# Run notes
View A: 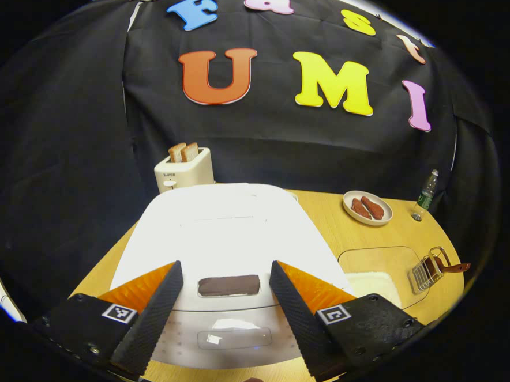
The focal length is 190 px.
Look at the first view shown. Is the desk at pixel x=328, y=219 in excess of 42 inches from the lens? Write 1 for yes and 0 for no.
0
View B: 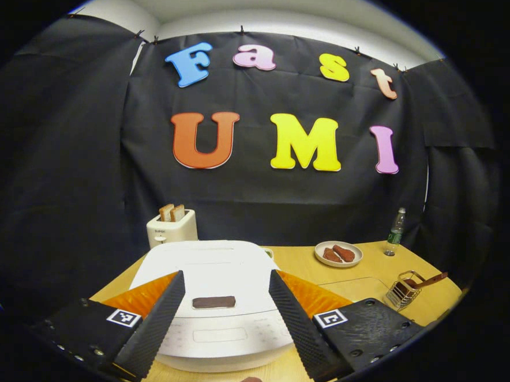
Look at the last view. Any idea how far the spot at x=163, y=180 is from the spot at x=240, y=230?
17.7 inches
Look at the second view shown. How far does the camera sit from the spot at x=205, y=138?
30.9 inches
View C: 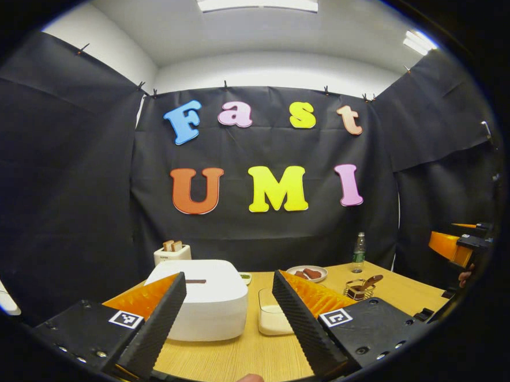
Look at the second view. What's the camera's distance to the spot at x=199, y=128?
30.6 inches
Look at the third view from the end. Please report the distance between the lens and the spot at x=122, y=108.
21.5 inches
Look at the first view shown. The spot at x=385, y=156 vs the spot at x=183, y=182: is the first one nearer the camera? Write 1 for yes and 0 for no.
0
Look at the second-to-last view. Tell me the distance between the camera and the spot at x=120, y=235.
27.0 inches
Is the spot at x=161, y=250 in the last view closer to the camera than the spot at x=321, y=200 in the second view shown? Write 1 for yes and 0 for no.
1
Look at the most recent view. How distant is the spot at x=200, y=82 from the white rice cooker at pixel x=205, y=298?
81.2 inches
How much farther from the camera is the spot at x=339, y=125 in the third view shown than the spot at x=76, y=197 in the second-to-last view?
26.8 inches
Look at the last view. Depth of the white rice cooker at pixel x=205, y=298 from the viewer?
11.0 inches
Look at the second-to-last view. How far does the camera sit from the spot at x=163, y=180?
30.1 inches
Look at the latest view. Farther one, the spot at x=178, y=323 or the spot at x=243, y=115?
the spot at x=243, y=115
